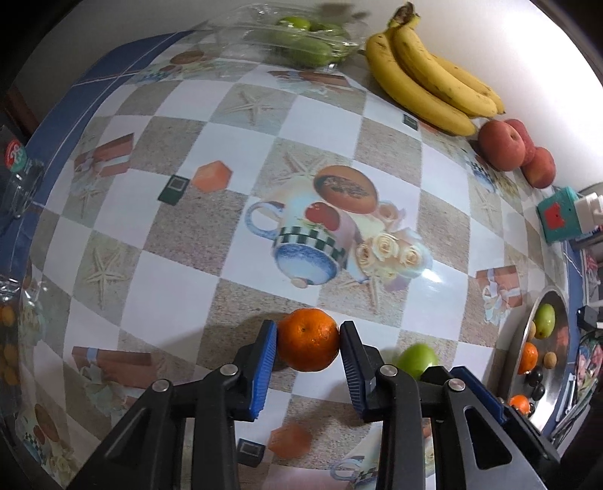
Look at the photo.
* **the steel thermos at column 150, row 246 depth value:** Can't see any steel thermos.
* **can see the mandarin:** Yes.
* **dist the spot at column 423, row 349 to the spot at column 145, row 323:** 19.0 cm.
